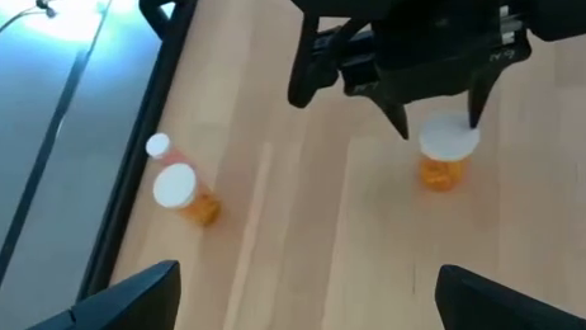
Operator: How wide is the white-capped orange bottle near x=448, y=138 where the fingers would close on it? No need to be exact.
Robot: Something like 41 mm.
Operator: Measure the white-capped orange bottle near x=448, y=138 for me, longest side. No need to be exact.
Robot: I make the white-capped orange bottle near x=448, y=138 about 70 mm.
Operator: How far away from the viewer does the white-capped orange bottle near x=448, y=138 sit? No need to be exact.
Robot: The depth is 325 mm.
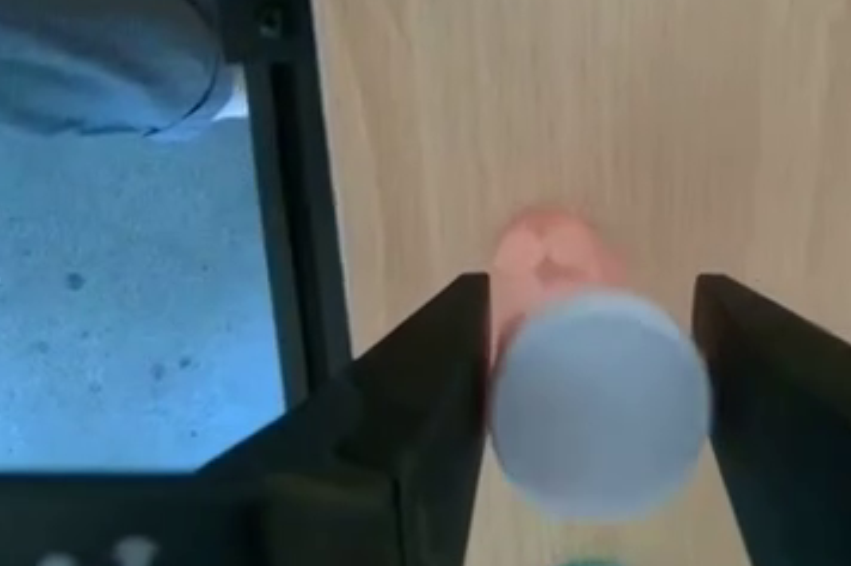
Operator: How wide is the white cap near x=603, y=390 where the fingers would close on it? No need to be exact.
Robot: Something like 25 mm.
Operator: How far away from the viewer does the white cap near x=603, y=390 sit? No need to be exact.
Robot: The depth is 87 mm.
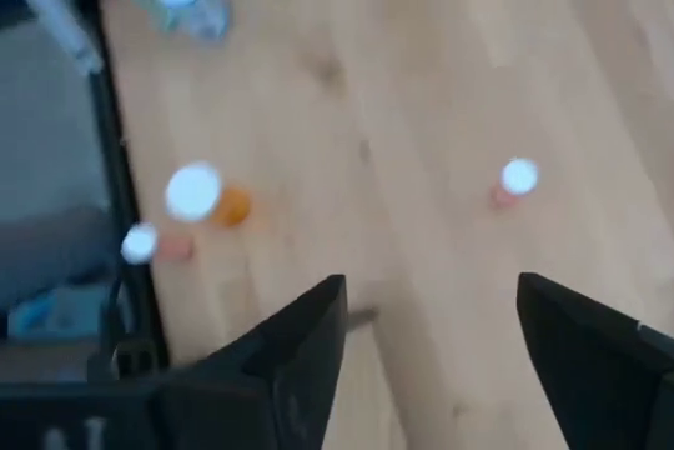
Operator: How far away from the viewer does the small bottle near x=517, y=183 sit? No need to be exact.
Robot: The depth is 312 mm.
